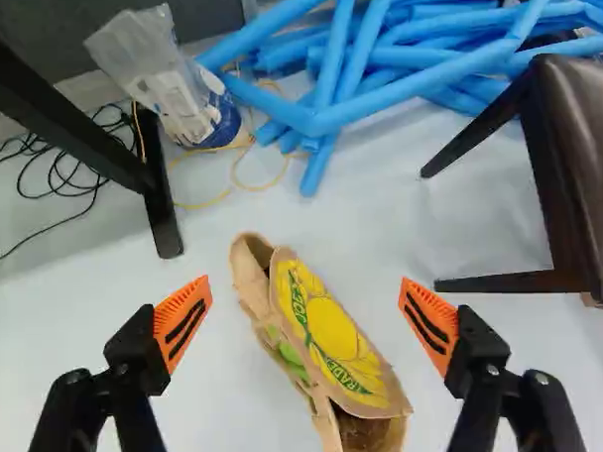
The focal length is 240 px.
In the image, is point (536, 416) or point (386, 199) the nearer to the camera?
point (536, 416)

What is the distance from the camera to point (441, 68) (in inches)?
25.27

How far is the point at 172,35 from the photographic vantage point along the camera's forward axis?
524 millimetres

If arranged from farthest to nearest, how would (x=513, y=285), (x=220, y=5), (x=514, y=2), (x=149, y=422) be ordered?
(x=514, y=2) → (x=220, y=5) → (x=513, y=285) → (x=149, y=422)

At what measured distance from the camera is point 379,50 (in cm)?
74.3

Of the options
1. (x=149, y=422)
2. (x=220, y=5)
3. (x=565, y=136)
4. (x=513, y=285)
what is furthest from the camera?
(x=220, y=5)

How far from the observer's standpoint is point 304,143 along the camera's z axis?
671 mm

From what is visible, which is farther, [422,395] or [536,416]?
[422,395]

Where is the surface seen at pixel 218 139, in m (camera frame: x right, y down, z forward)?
(-0.265, -0.277, 0.771)

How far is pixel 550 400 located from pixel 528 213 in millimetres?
986

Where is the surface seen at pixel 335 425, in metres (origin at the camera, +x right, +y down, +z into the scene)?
(0.055, 0.325, 0.373)

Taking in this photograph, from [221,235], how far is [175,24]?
64.0cm

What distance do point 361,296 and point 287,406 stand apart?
0.363 m

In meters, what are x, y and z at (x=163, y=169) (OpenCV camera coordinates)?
(-0.441, -0.181, 0.765)

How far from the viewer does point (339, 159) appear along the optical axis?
83.2cm

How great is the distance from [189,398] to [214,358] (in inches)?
4.65

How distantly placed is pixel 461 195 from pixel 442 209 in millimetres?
90

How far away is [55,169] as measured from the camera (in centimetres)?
80.2

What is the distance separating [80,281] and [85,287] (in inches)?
1.09

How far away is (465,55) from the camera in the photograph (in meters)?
0.660

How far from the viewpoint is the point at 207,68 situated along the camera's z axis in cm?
73.1

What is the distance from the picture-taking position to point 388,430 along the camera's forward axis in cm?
38.6
